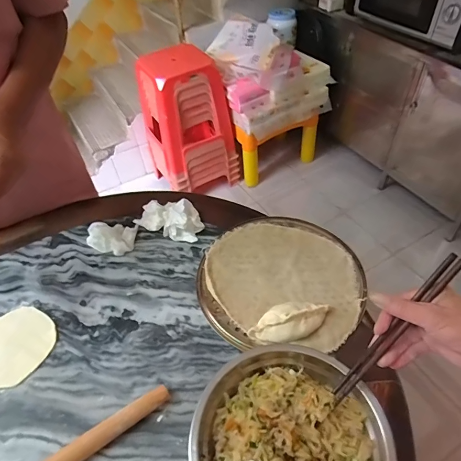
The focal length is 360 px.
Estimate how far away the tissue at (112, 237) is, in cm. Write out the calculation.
Edge pixels: (87, 237), (134, 242)
True size ≈ 8.9 cm
Size in the image = √((134 − 87)² + (242 − 237)²) = 47 px
Distance from the camera = focal length × true size / size in the image = 360 × 8.9 / 47 = 68.2 cm
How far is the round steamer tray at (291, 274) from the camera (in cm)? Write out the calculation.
Edge pixels: (196, 286), (367, 287)
True size ≈ 28.8 cm
Size in the image = √((367 − 196)² + (287 − 286)²) = 171 px
Distance from the camera = focal length × true size / size in the image = 360 × 28.8 / 171 = 60.6 cm
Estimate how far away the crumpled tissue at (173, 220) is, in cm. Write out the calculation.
Edge pixels: (143, 206), (203, 230)
True size ≈ 12.2 cm
Size in the image = √((203 − 143)² + (230 − 206)²) = 65 px
Distance from the camera = focal length × true size / size in the image = 360 × 12.2 / 65 = 67.6 cm
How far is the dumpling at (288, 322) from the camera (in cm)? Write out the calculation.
Edge pixels: (246, 332), (329, 310)
True size ≈ 12.5 cm
Size in the image = √((329 − 246)² + (332 − 310)²) = 86 px
Distance from the camera = focal length × true size / size in the image = 360 × 12.5 / 86 = 52.3 cm
